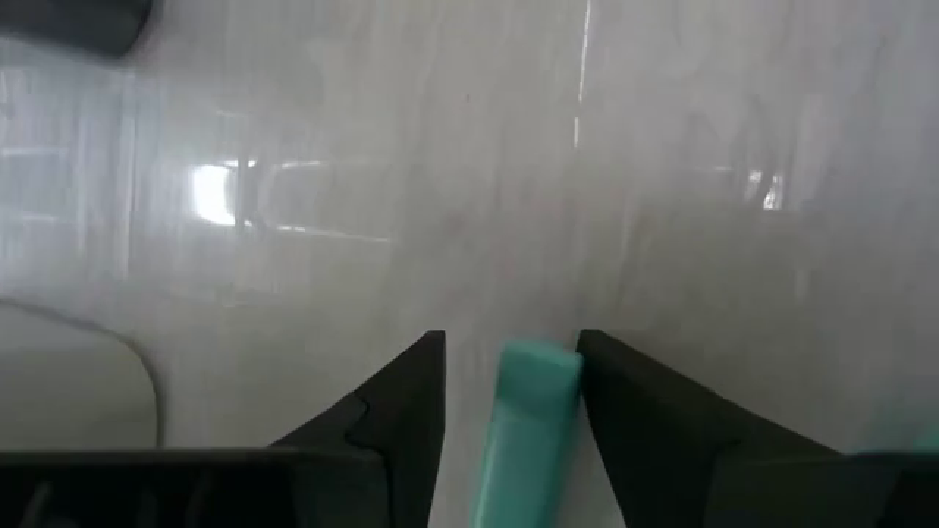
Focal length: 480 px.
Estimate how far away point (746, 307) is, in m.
0.087
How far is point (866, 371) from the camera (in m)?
0.082
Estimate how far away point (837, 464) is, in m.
0.041
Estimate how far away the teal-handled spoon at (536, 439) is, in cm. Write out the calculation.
Physical span ≈ 1.6 cm
Edges: (487, 431), (570, 445)
Span in pixels = √((570 − 487)² + (445 − 431)²) = 84 px
Depth = focal length × physical span ÷ span in pixels = 480 × 1.6 ÷ 84 = 9.1 cm
